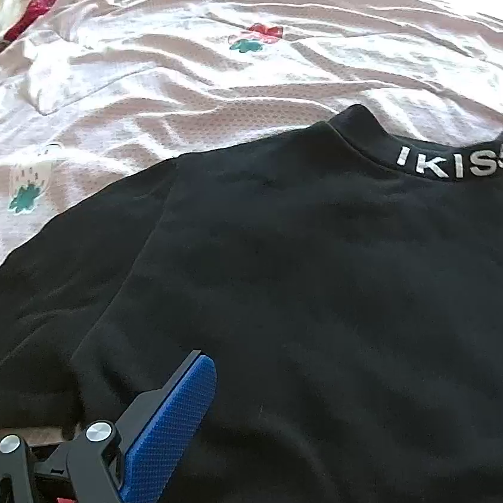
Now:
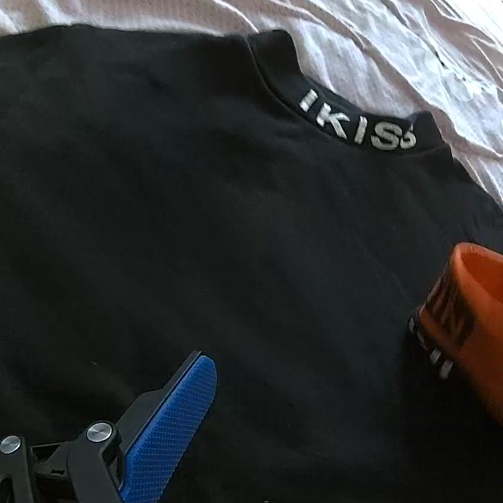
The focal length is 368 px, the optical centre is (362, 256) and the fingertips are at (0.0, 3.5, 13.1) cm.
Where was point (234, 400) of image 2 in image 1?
[383, 420]
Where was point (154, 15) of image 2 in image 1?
[247, 128]
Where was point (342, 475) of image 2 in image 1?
[496, 477]
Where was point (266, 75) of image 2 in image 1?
[359, 147]
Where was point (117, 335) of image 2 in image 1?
[273, 381]
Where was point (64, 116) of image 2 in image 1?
[198, 223]
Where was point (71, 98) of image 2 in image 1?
[200, 209]
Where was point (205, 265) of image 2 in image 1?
[345, 312]
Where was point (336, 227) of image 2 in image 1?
[459, 255]
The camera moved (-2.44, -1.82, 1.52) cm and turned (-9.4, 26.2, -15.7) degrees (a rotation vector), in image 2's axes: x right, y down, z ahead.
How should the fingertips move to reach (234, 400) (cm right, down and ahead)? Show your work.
Same point in image 1: (383, 420)
Lens distortion: too large to triangulate
Estimated depth ~ 13.5 cm
Right of the camera ~ -5.2 cm
Down from the camera ~ 5.8 cm
From the fingertips = (right, down, depth) - fingertips = (-5.2, 5.8, 13.5) - (0.0, 3.5, 13.1) = (-5.2, 2.3, 0.4) cm
Between the fingers? no
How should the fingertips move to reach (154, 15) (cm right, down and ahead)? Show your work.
Same point in image 1: (247, 128)
Lens distortion: too large to triangulate
Estimated depth ~ 15.9 cm
Right of the camera ~ -12.5 cm
Down from the camera ~ -14.5 cm
From the fingertips = (right, down, depth) - fingertips = (-12.5, -14.5, 15.9) - (0.0, 3.5, 13.1) = (-12.5, -18.0, 2.8) cm
Between the fingers? no
